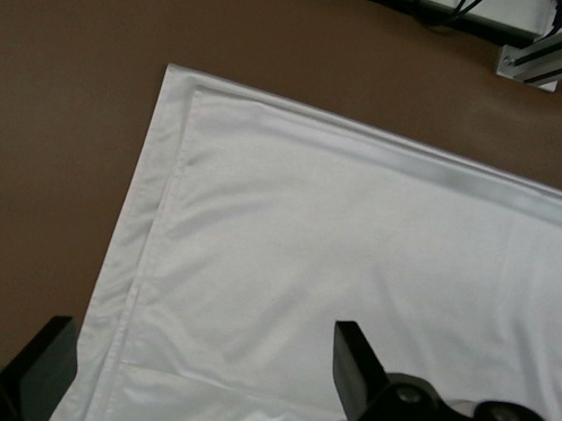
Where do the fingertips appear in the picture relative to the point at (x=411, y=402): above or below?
Above
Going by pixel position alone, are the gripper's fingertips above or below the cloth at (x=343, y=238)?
Below
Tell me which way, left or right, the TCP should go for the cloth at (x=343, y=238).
Right
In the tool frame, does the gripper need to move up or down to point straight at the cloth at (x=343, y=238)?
Down
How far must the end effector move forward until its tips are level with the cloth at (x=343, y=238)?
Roughly 15.1 in
